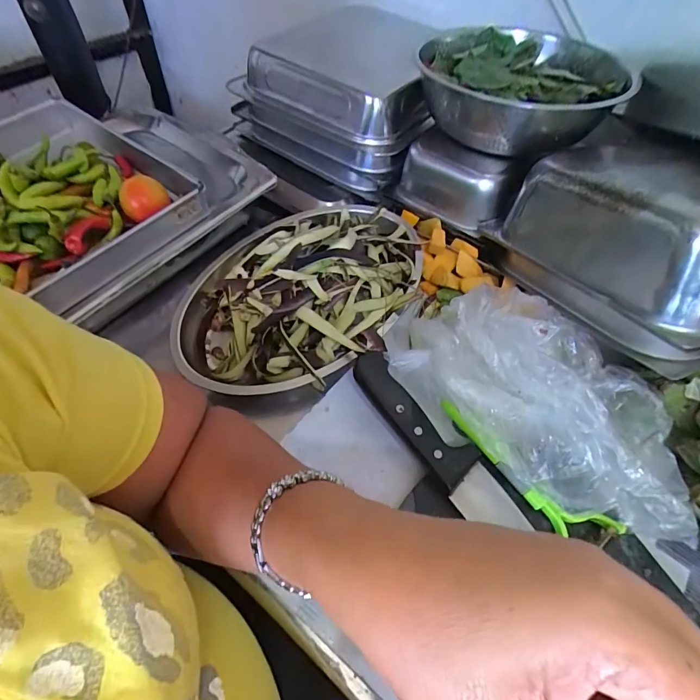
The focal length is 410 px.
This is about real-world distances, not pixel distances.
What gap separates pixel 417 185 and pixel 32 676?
55.4 centimetres

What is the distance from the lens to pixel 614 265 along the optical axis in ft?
1.690

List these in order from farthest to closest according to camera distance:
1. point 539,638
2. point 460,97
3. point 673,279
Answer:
point 460,97 > point 673,279 > point 539,638

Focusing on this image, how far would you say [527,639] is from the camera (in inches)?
4.43

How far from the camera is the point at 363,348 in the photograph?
411 millimetres

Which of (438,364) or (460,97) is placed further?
(460,97)

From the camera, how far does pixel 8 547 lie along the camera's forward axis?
12.9cm

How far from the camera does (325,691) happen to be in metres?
0.343

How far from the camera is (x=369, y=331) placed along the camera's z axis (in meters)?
0.421

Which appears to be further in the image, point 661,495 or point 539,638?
point 661,495

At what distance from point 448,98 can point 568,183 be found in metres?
0.190

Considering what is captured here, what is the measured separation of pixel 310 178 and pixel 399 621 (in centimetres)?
58.6

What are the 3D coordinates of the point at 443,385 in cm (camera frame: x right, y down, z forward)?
(7.4, 2.8, 32.9)

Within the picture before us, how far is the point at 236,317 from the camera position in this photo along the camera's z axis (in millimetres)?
421

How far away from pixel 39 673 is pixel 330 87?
2.005ft

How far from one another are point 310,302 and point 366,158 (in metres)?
0.256

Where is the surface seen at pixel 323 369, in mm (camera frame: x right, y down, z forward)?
(-25, 19, 400)

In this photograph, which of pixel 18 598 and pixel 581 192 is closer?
pixel 18 598

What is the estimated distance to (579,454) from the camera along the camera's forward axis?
315 millimetres

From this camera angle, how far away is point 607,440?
1.043ft

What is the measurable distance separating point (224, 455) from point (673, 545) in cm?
39.0

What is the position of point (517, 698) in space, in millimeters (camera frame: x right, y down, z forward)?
(45, 94, 112)

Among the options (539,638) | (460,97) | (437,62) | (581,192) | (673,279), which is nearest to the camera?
(539,638)
